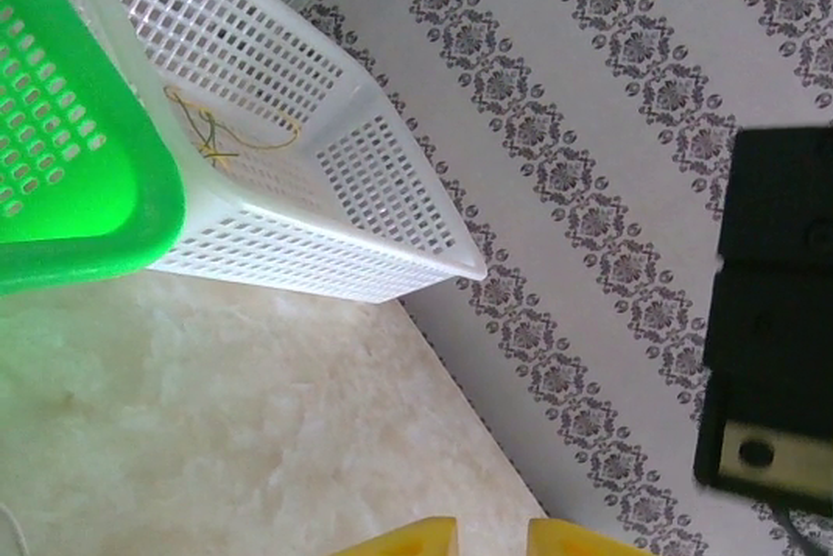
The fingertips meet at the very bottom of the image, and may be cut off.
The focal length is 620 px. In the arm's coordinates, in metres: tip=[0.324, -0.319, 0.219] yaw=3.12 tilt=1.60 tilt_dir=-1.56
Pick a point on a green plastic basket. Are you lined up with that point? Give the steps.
Green plastic basket: pixel (91, 187)
Where the gripper would land if lowered straight down: below the picture
Offset right in the picture ≈ -0.120 m
Offset up in the picture ≈ 0.185 m
Picture right, in the arm's axes = (cos(yaw), sin(yaw)) = (cos(3.12), sin(3.12)) = (-1.000, 0.022)
Picture up, in the arm's axes = (-sin(yaw), cos(yaw)) = (-0.022, -1.000)
Move = offset right * picture right + offset up * picture up = -0.120 * (-1.000, 0.022) + 0.185 * (-0.022, -1.000) = (0.116, -0.188) m
Goal = tip + move = (0.324, -0.319) + (0.116, -0.188) = (0.440, -0.507) m
Distance to move = sqrt(0.116^2 + (-0.188)^2) = 0.221 m
Lined up (within 0.02 m)? 0.221 >= 0.02, so no
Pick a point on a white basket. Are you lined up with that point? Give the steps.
White basket: pixel (299, 221)
Where the gripper would land if lowered straight down: below the picture
Offset right in the picture ≈ -0.054 m
Offset up in the picture ≈ 0.240 m
Picture right, in the arm's axes = (cos(yaw), sin(yaw)) = (cos(3.12), sin(3.12)) = (-1.000, 0.022)
Picture up, in the arm's axes = (-sin(yaw), cos(yaw)) = (-0.022, -1.000)
Move = offset right * picture right + offset up * picture up = -0.054 * (-1.000, 0.022) + 0.240 * (-0.022, -1.000) = (0.049, -0.241) m
Goal = tip + move = (0.324, -0.319) + (0.049, -0.241) = (0.373, -0.560) m
Distance to move = sqrt(0.049^2 + (-0.241)^2) = 0.246 m
Lined up (within 0.02 m)? 0.246 >= 0.02, so no
